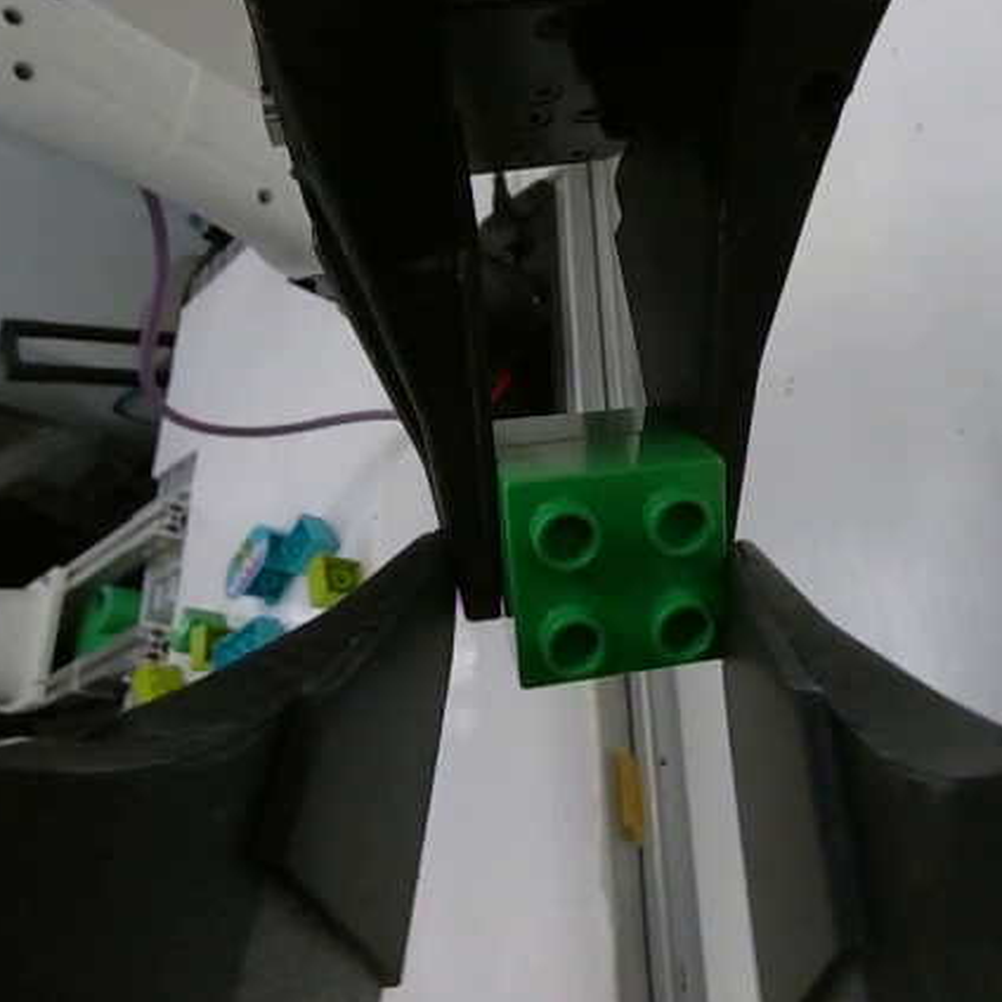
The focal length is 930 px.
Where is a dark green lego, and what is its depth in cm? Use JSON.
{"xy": [613, 521], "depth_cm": 12.9}
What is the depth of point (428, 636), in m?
0.12
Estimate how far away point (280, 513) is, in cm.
73.5
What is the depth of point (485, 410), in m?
0.13
